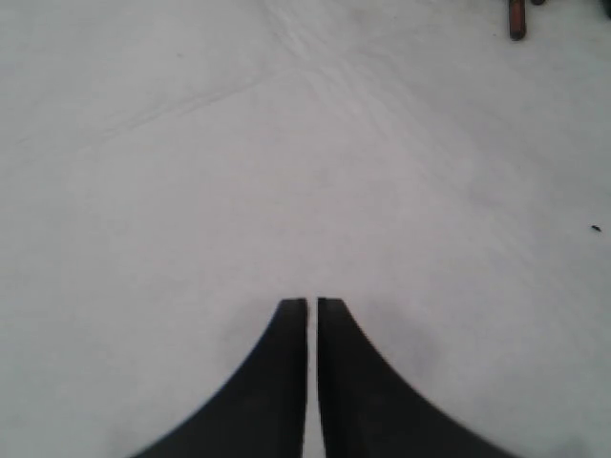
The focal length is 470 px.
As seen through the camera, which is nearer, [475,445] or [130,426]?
[475,445]

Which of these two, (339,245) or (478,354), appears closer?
(478,354)

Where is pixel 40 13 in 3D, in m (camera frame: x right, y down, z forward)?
(-0.204, -0.150, 0.366)

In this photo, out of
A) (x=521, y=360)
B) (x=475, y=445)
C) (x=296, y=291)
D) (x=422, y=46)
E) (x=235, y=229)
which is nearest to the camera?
(x=475, y=445)

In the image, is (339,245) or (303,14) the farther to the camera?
(303,14)

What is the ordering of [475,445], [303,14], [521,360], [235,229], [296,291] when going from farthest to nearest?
1. [303,14]
2. [235,229]
3. [296,291]
4. [521,360]
5. [475,445]

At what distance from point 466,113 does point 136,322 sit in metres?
0.19

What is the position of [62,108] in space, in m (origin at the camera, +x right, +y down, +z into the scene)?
(-0.150, -0.062, 0.294)

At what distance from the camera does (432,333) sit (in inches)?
7.13

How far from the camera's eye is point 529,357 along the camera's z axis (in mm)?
172

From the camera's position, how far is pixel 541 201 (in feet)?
0.69

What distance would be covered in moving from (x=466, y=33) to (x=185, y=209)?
0.649ft

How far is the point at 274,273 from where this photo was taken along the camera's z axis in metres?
0.20

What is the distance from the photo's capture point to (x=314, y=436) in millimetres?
164

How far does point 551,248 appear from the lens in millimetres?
197

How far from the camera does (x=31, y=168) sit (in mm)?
264

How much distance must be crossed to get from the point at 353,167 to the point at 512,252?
0.08 m

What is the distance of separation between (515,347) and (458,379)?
0.080 ft

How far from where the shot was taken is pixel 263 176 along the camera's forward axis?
0.24 metres

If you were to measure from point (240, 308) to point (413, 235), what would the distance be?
8.2 cm

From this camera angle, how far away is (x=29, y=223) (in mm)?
240

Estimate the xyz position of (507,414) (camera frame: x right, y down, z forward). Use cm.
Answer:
(6.8, 7.0, 16.2)

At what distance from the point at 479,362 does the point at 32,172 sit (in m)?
0.24
